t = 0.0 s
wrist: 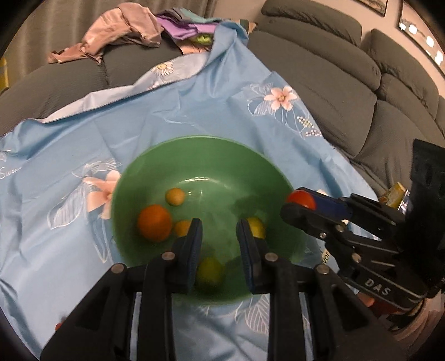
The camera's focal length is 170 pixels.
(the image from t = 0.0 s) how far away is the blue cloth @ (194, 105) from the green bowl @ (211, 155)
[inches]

roughly 11 inches

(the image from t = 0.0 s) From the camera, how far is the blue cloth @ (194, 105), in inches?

roughly 18 inches

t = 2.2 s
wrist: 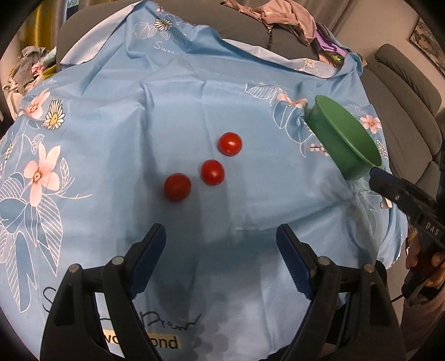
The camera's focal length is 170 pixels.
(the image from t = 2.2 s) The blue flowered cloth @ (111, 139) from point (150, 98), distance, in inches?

roughly 4 inches

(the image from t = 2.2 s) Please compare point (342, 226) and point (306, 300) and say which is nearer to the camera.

point (306, 300)

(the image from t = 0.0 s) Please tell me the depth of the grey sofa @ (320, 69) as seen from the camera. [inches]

roughly 20 inches

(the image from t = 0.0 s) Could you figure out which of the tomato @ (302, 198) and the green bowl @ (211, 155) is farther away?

the green bowl

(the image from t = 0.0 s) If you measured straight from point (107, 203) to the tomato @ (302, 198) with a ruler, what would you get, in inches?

roughly 9 inches

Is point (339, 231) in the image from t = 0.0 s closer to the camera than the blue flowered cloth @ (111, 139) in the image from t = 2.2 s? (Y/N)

Y

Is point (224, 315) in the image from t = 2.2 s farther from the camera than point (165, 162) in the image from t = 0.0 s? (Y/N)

N

